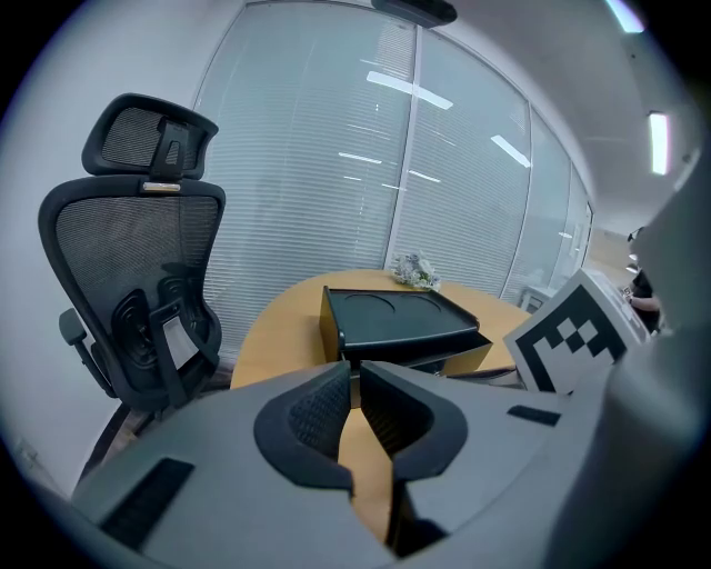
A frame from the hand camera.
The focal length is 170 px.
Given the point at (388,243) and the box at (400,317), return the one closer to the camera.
the box at (400,317)
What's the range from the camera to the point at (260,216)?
65.1 centimeters
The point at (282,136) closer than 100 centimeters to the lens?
yep
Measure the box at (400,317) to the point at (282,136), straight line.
83.0 centimeters
